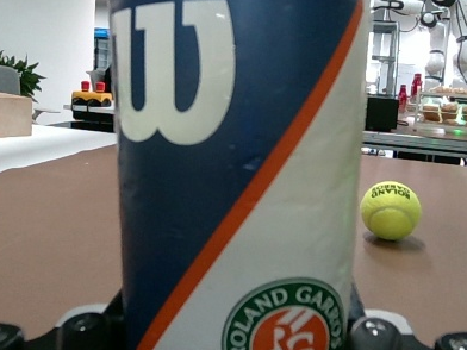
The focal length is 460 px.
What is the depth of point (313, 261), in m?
0.102
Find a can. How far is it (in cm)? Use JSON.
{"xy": [234, 157], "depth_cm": 9.5}
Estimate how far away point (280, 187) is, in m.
0.097
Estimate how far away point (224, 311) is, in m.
0.099
